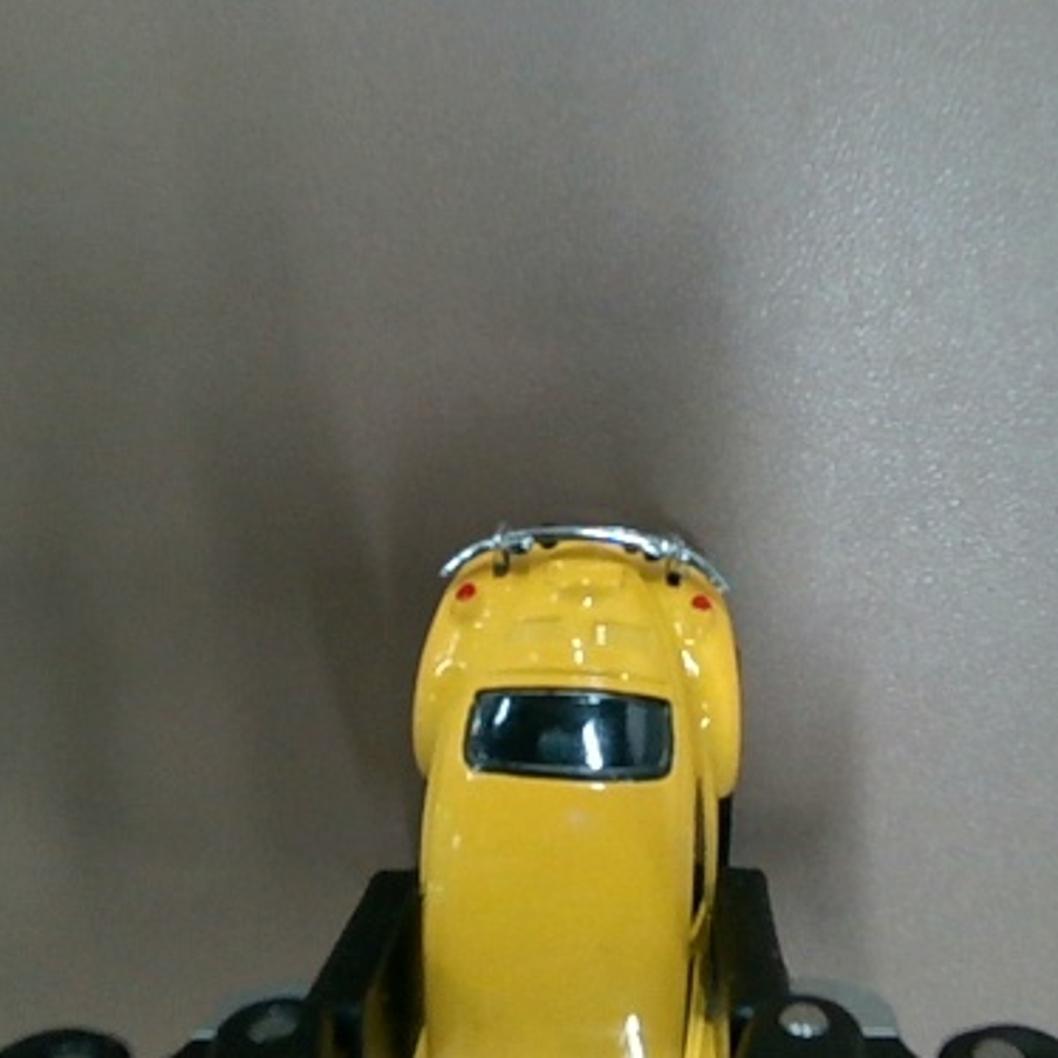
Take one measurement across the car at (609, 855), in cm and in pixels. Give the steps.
Actual size ≈ 3.8 cm
Endpoints: (422, 852), (719, 858)
Size in the image = √((719 - 422)² + (858 - 852)²) = 297 px
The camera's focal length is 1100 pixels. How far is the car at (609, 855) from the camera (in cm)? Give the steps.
Distance from the camera = focal length × actual size / size in the image = 1100 × 3.8 / 297 = 14.1 cm
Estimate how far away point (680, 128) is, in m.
0.155
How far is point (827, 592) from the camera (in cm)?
16.4
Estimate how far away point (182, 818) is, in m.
0.171
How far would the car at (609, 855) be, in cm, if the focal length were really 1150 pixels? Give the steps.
Distance from the camera = focal length × actual size / size in the image = 1150 × 3.8 / 297 = 14.7 cm
